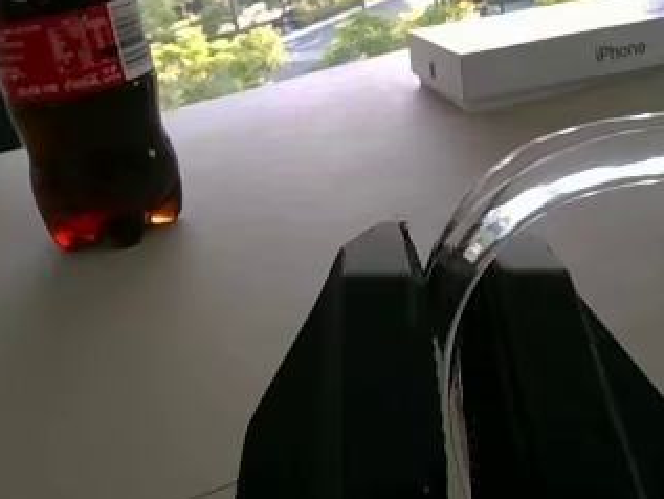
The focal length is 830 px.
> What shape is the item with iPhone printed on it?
It's a flat rectangular box.
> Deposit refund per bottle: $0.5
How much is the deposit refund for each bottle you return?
The refund is $0.5 per bottle.
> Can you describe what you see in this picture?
My black gripper is at a clear, curved object above a pale table, with a bottle of dark cola on the left and a white iPhone box at the back right.
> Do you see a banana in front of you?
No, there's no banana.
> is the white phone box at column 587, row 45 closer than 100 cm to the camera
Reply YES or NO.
YES
